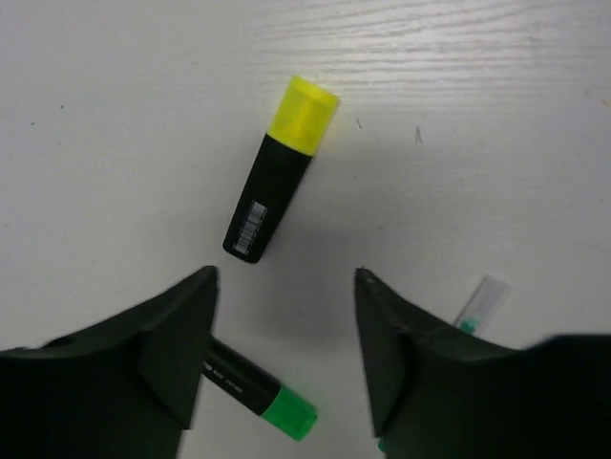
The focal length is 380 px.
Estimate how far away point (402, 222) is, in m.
0.21
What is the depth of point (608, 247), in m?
0.20
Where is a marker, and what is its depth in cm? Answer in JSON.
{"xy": [306, 109], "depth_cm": 18.5}
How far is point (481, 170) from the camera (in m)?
0.20
